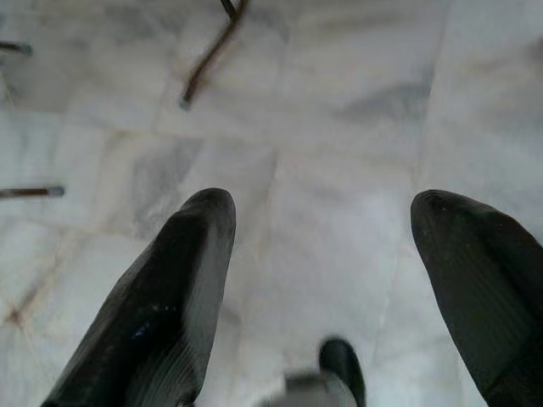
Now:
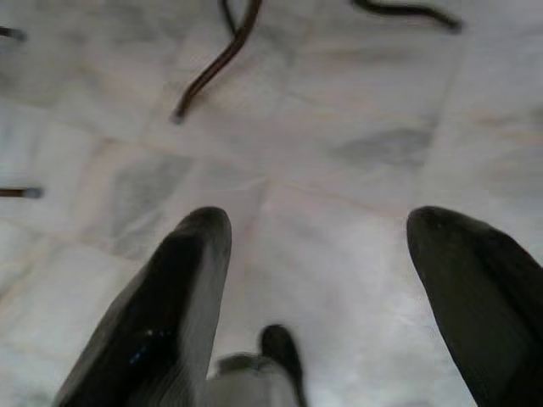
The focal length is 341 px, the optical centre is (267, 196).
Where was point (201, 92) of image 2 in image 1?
[203, 77]
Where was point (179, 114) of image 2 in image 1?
[186, 100]
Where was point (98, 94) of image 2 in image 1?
[107, 92]
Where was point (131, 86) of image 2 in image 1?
[137, 81]
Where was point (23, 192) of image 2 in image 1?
[46, 191]
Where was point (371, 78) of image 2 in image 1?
[364, 43]
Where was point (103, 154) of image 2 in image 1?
[117, 147]
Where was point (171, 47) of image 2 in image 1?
[171, 39]
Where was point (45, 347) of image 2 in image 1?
[82, 334]
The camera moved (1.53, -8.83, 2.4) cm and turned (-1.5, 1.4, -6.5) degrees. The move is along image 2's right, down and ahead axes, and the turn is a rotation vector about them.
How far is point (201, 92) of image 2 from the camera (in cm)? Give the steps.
Match in image 1: (203, 77)
Lens distortion: small
Corrected for the turn = (203, 77) rotated by (1.5, -1.4, 6.5) degrees = (208, 59)
Shift in y = 59 - 92 = -33 px
Pixels from centre = 59 - 196 = -137 px
Depth = (focal length · move down - pixels from centre · move ahead) / shift = (341 · (-8.83) - (-137) · 2.4) / (-33) = (-3011.03 - (-328.8)) / (-33) = -2682.23 / (-33) = 81.3 cm
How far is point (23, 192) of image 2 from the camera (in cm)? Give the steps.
Match in image 1: (46, 191)
Lens distortion: small
Corrected for the turn = (46, 191) rotated by (1.5, -1.4, 6.5) degrees = (36, 156)
Shift in y = 156 - 192 = -36 px
Pixels from centre = 156 - 196 = -40 px
Depth = (focal length · move down - pixels from centre · move ahead) / shift = (341 · (-8.83) - (-40) · 2.4) / (-36) = (-3011.03 - (-96)) / (-36) = -2915.03 / (-36) = 81.0 cm
